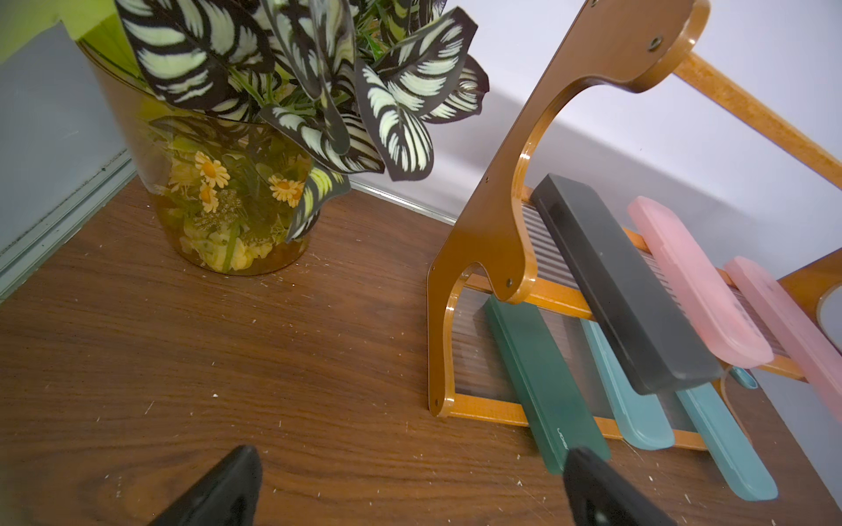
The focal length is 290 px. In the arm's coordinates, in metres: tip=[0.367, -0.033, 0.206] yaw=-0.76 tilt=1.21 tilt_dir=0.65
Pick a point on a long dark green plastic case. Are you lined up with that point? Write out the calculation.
Long dark green plastic case: pixel (543, 383)
Going straight down, the gripper lands at: (326, 514)
Gap right in the picture ≈ 0.200 m
Gap up in the picture ≈ 0.110 m
Picture right, in the arm's axes = (cos(yaw), sin(yaw)) = (cos(-0.76), sin(-0.76)) = (0.725, -0.689)
Picture up, in the arm's axes = (-sin(yaw), cos(yaw)) = (0.689, 0.725)
Move = gap right × picture right + gap up × picture up = 0.200 × (0.725, -0.689) + 0.110 × (0.689, 0.725) = (0.221, -0.058) m
Target = tip + move = (0.367, -0.033) + (0.221, -0.058) = (0.588, -0.091) m
Distance to move = √(0.221² + (-0.058)²) = 0.228 m
Lined up (within 0.02 m)? 0.228 ≥ 0.02, so no
